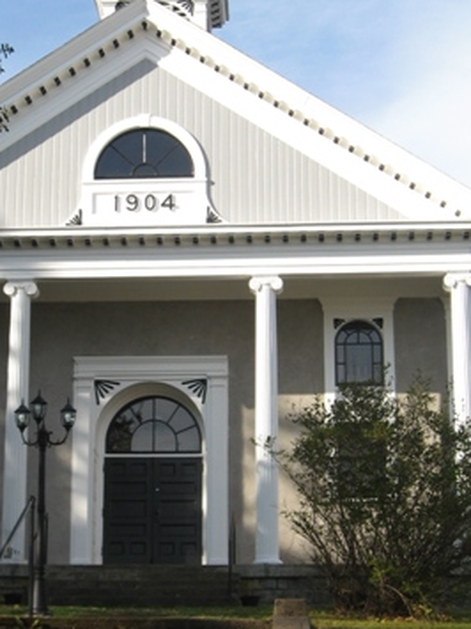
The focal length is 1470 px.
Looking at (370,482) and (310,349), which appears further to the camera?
(310,349)

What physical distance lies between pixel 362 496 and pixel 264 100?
8.96 m

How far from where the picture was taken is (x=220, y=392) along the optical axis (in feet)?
80.3

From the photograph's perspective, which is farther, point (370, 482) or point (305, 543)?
point (305, 543)

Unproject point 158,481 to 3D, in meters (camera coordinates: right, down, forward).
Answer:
(-1.29, 2.80, 24.62)

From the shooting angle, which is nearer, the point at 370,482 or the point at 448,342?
the point at 370,482

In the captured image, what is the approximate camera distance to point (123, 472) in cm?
2478

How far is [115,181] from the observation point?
23.6 meters

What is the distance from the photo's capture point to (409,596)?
16.8m

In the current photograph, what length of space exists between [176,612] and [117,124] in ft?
28.4

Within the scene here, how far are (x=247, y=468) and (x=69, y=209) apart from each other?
514 centimetres

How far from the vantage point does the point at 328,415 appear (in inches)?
716

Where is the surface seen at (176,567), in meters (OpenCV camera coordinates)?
(-0.89, 3.79, 21.97)

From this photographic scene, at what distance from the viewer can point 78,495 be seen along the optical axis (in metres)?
24.1

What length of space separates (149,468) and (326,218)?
522cm

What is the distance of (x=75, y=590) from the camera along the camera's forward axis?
21.3 m

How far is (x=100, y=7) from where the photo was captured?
97.2ft

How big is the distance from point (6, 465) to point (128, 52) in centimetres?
718

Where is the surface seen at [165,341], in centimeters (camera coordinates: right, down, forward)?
(-118, 45, 2477)

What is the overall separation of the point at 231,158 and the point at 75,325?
3.96 m

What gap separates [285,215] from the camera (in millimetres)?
23408
